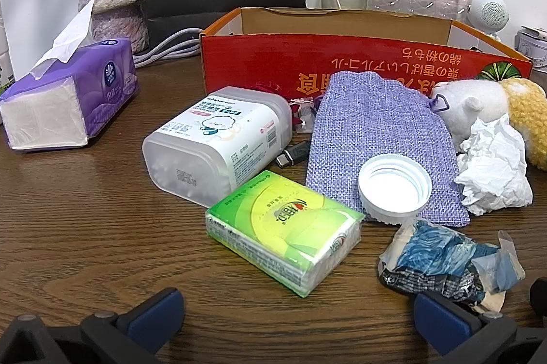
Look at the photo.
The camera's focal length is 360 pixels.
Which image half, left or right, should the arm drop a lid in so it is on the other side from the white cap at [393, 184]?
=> Left
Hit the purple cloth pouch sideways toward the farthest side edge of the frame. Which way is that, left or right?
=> Left
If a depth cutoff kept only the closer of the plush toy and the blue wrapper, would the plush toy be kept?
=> No
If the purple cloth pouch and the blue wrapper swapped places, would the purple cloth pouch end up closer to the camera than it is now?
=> Yes
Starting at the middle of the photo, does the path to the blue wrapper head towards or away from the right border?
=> Towards
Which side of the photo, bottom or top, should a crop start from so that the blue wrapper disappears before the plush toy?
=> Bottom
